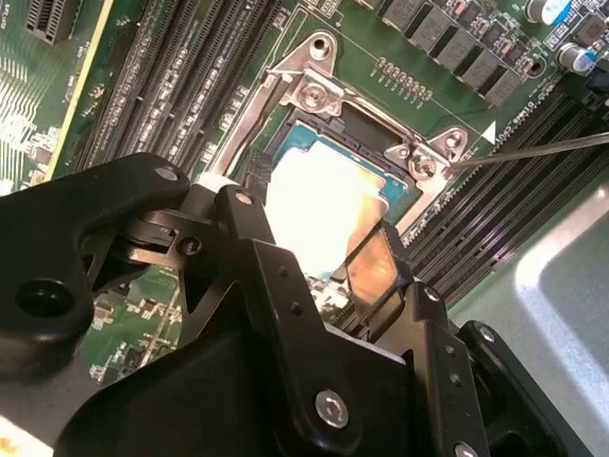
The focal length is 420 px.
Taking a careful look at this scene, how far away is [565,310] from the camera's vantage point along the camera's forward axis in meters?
0.157

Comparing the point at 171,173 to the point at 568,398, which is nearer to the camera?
the point at 171,173

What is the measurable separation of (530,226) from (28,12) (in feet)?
0.596

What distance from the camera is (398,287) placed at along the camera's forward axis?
4.86 inches

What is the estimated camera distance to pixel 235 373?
2.72 inches

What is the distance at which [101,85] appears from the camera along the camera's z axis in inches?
4.43

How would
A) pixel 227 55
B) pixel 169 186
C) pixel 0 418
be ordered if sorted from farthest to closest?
pixel 227 55
pixel 169 186
pixel 0 418

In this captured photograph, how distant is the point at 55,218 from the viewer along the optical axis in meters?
0.074

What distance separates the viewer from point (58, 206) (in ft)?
0.250

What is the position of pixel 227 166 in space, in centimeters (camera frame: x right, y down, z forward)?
(-2.6, -2.1, 14.4)

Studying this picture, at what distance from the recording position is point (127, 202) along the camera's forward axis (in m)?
0.087

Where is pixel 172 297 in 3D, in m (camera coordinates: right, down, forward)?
(-0.056, 0.029, 0.179)

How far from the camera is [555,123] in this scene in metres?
0.143

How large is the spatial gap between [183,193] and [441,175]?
0.091 m

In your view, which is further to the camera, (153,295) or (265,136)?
(153,295)

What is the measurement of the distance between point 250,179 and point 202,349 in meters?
0.065

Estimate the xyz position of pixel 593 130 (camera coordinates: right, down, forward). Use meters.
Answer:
(0.100, -0.034, 0.144)

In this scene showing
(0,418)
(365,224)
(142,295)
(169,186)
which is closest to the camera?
(0,418)

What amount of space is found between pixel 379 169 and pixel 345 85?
30mm

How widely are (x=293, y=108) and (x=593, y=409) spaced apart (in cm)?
13.5

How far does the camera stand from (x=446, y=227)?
16.4 centimetres

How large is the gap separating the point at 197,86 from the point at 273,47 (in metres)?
0.026

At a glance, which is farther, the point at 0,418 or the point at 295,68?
the point at 295,68
